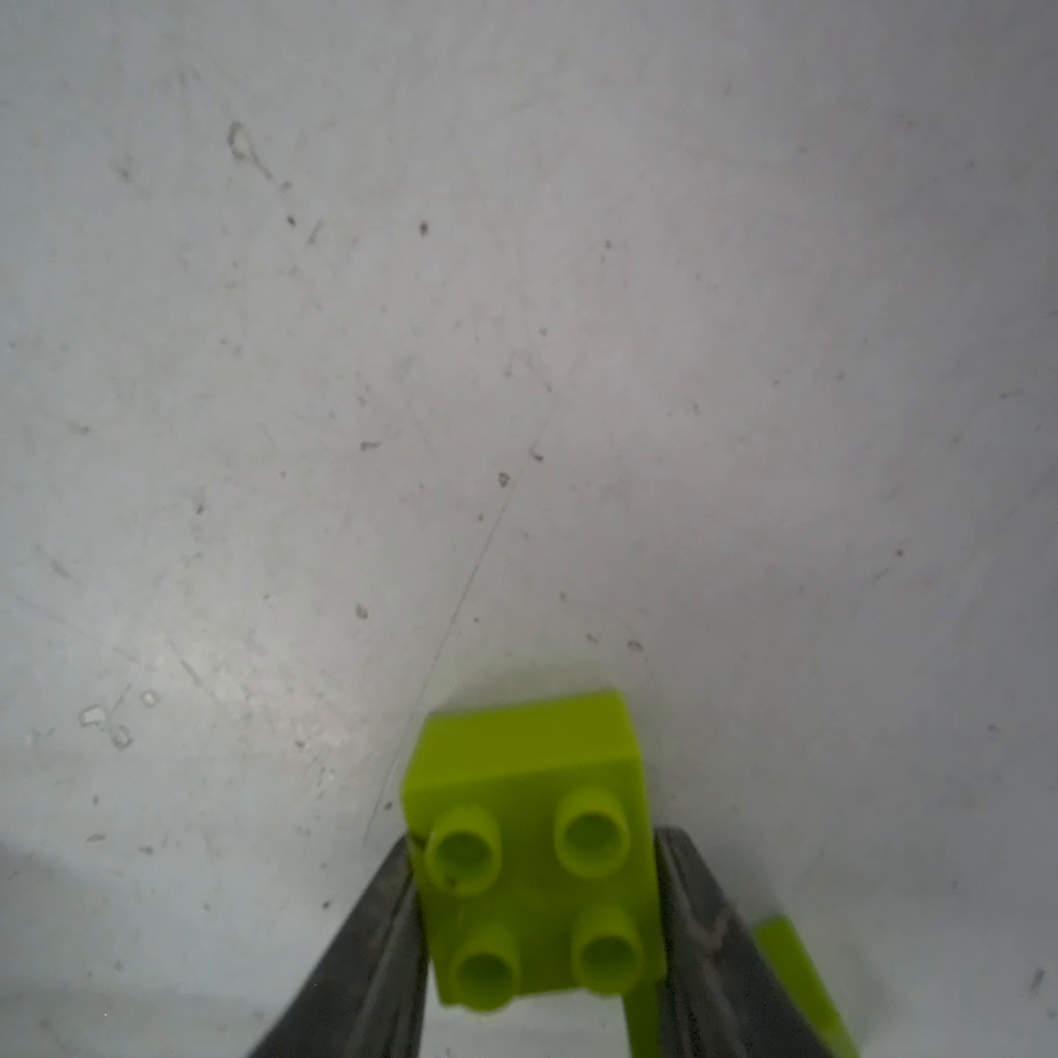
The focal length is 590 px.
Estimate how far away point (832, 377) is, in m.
0.088
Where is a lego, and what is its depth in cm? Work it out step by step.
Position in the image: (521, 787)
Edge pixels: (413, 869), (653, 837)
Apparent size = sqrt((653 - 413)^2 + (869 - 837)^2) = 242 px
True size: about 3.2 cm
Distance from the camera = focal length * true size / apparent size = 590 * 3.2 / 242 = 7.8 cm
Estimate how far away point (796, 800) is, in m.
0.098
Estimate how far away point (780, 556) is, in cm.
9.2
